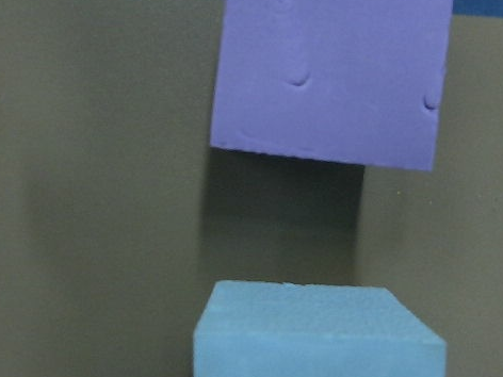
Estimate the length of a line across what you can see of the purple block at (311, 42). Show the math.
Actual size ≈ 5.9 cm
Edges: (223, 31), (444, 59)
Apparent size = sqrt((444 - 223)^2 + (59 - 31)^2) = 223 px
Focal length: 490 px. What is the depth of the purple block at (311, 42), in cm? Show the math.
Depth = focal length * actual size / apparent size = 490 * 5.9 / 223 = 13.0 cm
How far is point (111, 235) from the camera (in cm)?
18.6
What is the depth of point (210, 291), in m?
0.191
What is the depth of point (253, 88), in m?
0.128
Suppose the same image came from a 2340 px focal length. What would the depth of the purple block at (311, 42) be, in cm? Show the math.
Depth = focal length * actual size / apparent size = 2340 * 5.9 / 223 = 61.9 cm
